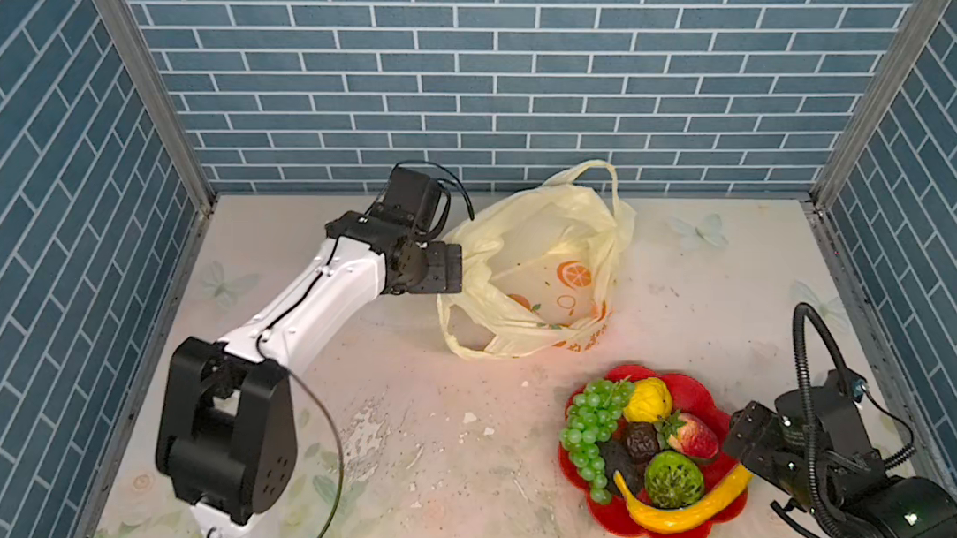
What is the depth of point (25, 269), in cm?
79.1
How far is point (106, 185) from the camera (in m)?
0.96
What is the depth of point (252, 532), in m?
0.53
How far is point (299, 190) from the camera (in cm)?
125.6
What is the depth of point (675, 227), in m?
1.20
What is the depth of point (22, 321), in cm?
78.0
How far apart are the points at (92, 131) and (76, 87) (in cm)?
6.2
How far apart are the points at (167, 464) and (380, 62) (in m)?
0.72
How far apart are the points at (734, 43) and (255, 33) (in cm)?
74.9
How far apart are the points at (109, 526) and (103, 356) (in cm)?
24.3
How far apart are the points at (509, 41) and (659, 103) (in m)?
0.29
